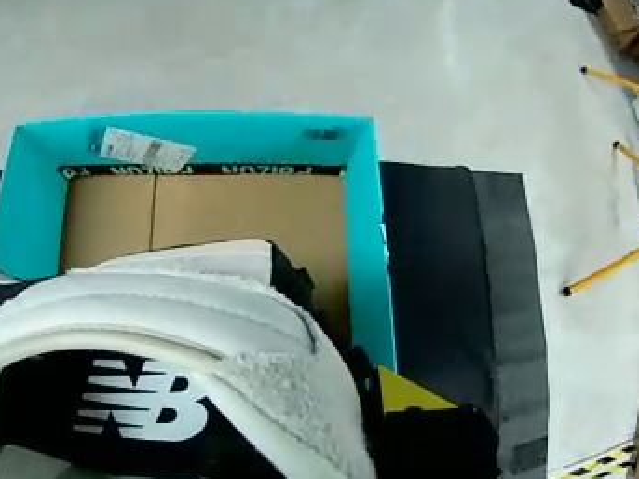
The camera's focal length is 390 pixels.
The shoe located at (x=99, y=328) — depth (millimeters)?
~71 mm

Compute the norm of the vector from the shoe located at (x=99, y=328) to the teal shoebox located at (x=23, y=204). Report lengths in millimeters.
~414 mm

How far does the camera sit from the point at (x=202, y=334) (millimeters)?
~71 mm

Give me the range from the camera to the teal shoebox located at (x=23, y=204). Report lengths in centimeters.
~35.4 cm

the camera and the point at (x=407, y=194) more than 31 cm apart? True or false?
true

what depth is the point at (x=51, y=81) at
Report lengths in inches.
~53.1 in

